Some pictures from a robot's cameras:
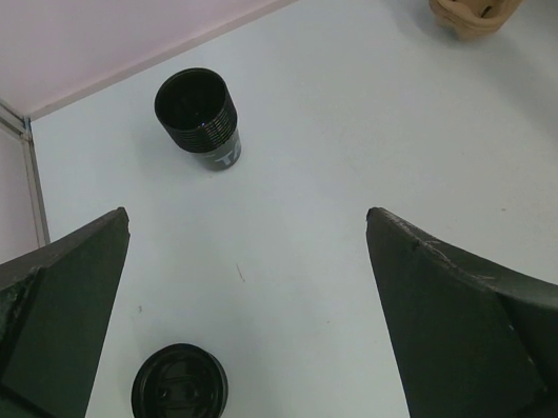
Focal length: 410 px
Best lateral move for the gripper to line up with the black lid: left.
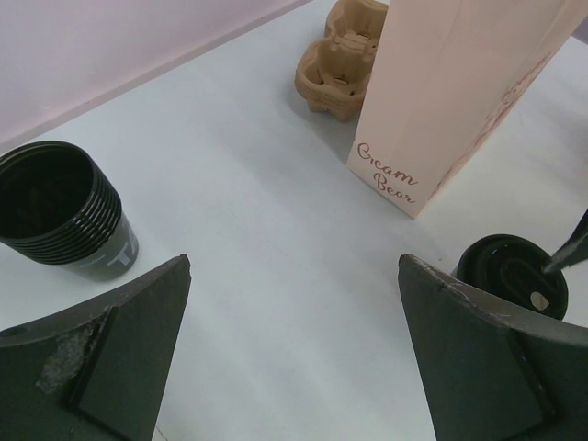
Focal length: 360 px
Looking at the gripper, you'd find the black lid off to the right in this shot.
